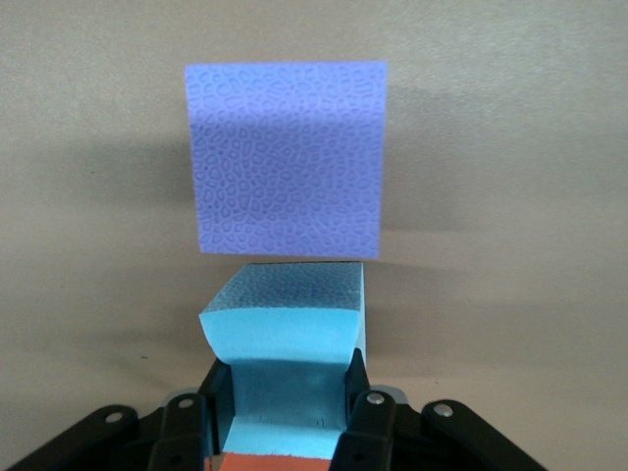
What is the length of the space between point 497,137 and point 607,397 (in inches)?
5.73

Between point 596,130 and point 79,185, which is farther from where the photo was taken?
point 79,185

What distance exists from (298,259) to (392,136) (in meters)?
0.071

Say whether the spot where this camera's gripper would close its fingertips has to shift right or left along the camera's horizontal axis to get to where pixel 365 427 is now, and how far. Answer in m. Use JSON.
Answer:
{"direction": "right", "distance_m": 0.024}

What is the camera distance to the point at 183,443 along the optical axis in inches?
3.68

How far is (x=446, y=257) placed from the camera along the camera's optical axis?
17.8 cm

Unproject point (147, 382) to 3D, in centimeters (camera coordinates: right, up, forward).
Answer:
(-9.7, -8.3, 21.7)

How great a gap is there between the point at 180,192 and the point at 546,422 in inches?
8.74

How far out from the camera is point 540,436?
201mm

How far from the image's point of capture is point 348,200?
0.113 m

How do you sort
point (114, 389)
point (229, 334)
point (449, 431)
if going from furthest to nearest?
point (114, 389), point (229, 334), point (449, 431)

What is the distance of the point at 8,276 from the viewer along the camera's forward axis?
0.205 m

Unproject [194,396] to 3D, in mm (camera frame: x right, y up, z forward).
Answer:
(-40, -52, 123)

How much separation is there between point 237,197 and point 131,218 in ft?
0.323

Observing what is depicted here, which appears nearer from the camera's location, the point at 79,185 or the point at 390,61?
the point at 390,61

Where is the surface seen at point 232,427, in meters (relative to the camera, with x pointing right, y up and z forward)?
(-0.032, -0.071, 0.141)

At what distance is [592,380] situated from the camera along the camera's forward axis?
0.619ft

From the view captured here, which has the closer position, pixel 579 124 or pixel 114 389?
pixel 579 124

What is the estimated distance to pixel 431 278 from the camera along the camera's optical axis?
0.182 metres

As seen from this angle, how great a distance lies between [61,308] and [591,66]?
278 mm

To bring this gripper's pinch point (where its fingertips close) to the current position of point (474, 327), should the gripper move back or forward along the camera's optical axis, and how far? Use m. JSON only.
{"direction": "forward", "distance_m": 0.023}

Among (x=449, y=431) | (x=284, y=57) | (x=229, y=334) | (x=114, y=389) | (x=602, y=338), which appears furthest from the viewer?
(x=114, y=389)

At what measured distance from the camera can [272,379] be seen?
0.137 metres

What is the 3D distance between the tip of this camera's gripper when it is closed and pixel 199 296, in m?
0.066

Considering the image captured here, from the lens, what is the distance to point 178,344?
207 millimetres

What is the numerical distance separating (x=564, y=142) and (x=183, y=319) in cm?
19.9

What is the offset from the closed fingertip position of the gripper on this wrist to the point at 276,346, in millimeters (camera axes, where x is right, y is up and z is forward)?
(-4, 21, -29)
